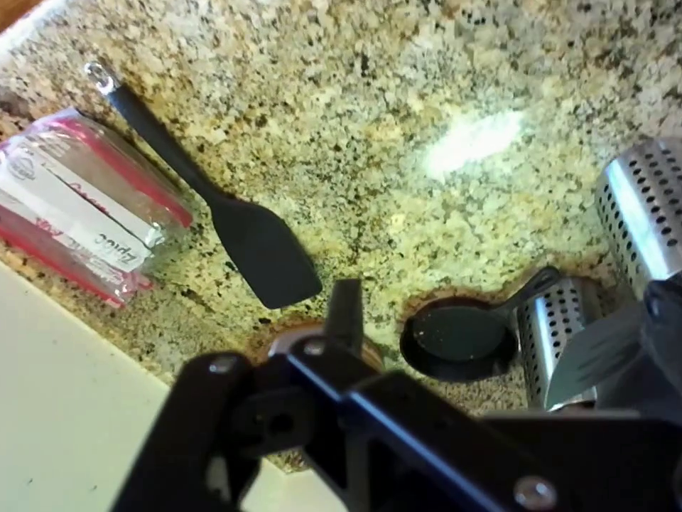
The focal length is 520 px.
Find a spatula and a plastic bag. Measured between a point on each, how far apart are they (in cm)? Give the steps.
Spatula: pixel (261, 249), depth ≈ 63.9 cm
Plastic bag: pixel (70, 205), depth ≈ 53.2 cm
Offset across the image ≈ 17.0 cm
Depth offset = 63.9 - 53.2 = 10.7 cm
Distance = √(offset across the image² + depth offset²) = √(17.0² + 10.7²) = 20.1 cm
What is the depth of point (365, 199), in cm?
59.3
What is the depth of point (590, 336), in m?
0.345
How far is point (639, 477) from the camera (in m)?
0.083
